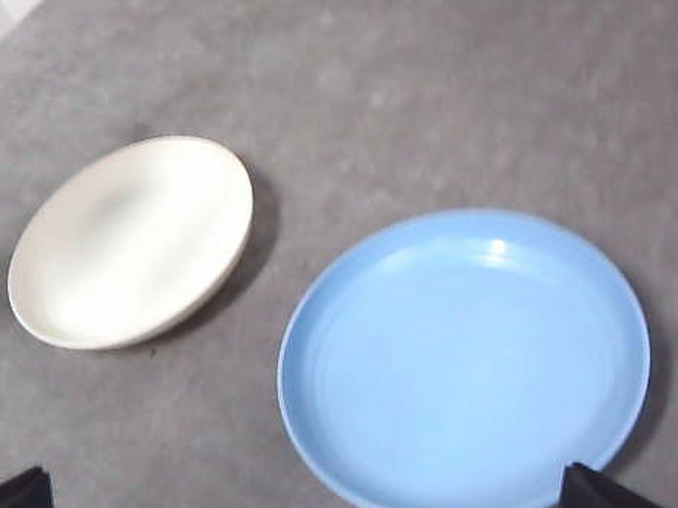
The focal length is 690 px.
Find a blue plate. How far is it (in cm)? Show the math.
Pixel: (467, 354)
Edge pixels: (278, 369), (649, 369)
Span in the image = 649 − 278 = 371 px
Actual span ≈ 19.7 cm
Depth = focal length × actual span ÷ span in the image = 690 × 19.7 ÷ 371 = 36.6 cm
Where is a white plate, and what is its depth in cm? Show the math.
Pixel: (130, 246)
Edge pixels: (19, 317), (247, 172)
Span in the image = √((247 − 19)² + (317 − 172)²) = 270 px
Actual span ≈ 19.7 cm
Depth = focal length × actual span ÷ span in the image = 690 × 19.7 ÷ 270 = 50.3 cm
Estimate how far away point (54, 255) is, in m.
0.56
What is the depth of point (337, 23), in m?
0.63
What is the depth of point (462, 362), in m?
0.40
